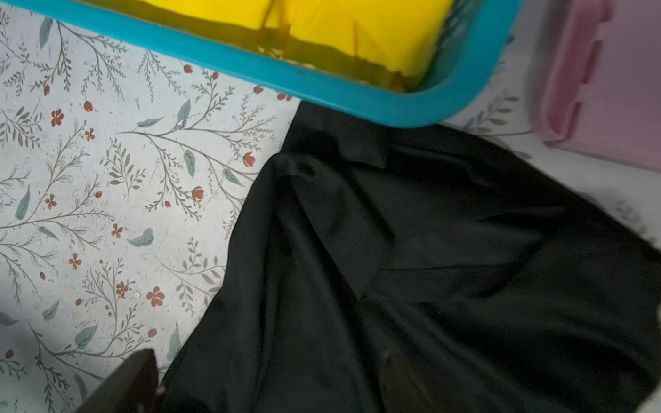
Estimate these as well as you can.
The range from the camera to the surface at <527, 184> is 9 in.
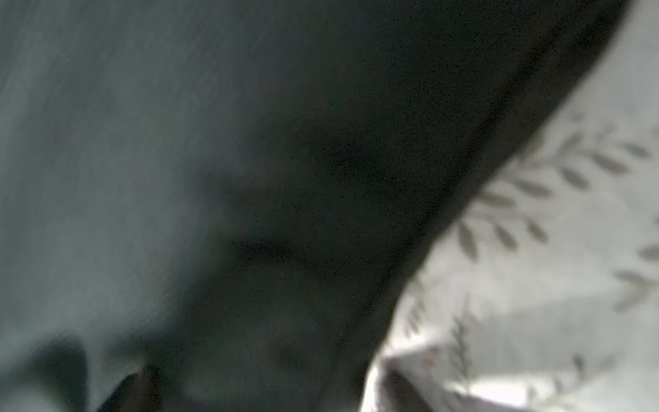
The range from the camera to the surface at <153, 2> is 2 in.
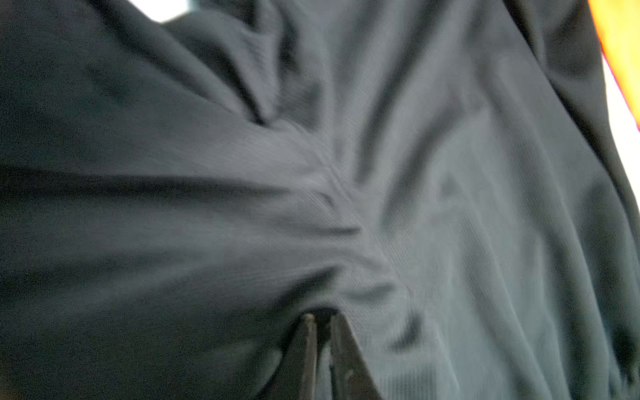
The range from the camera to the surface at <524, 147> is 5 in.
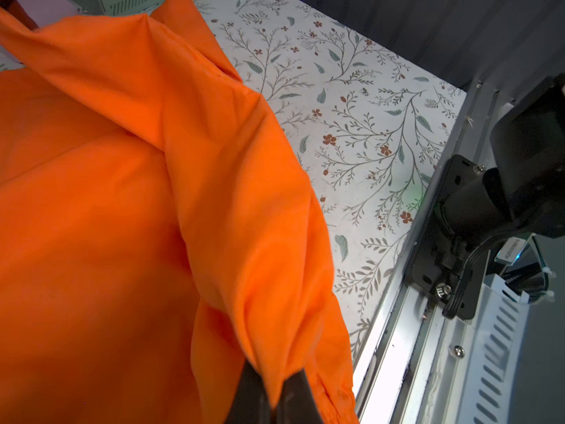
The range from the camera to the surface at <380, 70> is 16 in.
